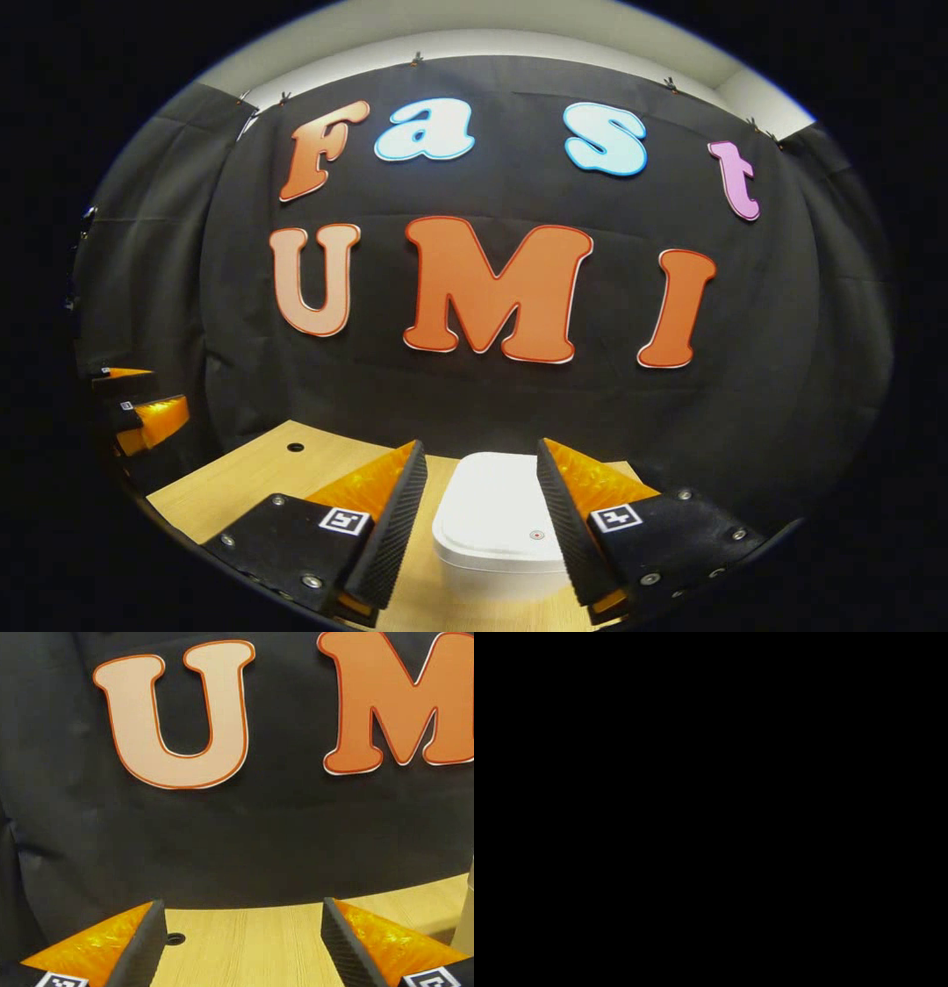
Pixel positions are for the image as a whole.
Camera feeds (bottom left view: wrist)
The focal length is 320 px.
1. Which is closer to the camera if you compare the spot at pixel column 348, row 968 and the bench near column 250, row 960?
spot at pixel column 348, row 968
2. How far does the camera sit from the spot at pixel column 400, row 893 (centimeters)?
65.6
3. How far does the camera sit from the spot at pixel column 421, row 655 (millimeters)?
471
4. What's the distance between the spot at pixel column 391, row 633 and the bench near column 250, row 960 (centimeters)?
74.0
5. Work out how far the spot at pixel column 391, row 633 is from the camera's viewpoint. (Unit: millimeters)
466
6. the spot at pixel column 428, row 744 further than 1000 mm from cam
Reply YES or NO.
NO
